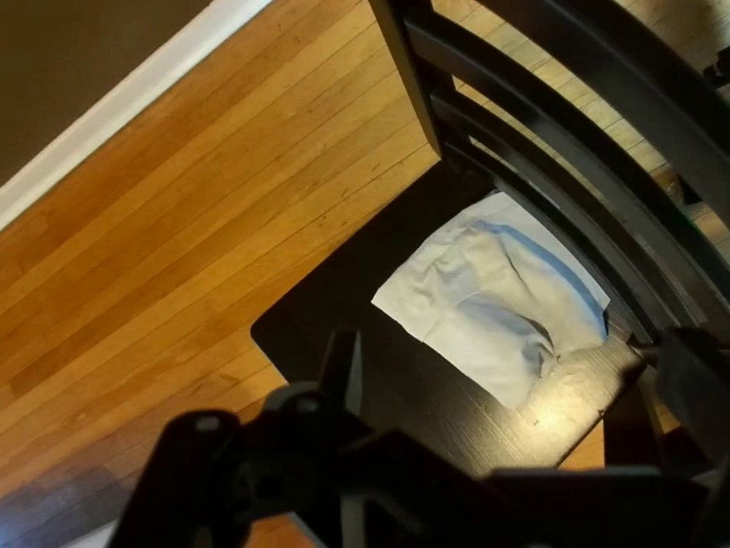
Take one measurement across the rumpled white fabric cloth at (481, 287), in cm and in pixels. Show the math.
Physical span ≈ 22.8 cm
Endpoints: (429, 237), (553, 356)
Apparent span = √((553 - 429)² + (356 - 237)²) = 172 px
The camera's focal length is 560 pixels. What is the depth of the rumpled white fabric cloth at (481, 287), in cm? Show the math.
Depth = focal length · physical span / apparent span = 560 · 22.8 / 172 = 74.2 cm
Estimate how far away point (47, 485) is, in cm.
171.4
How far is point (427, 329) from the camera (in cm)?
79.4
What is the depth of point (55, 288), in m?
1.668
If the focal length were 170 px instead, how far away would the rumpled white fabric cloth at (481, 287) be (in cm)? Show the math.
Depth = focal length · physical span / apparent span = 170 · 22.8 / 172 = 22.5 cm
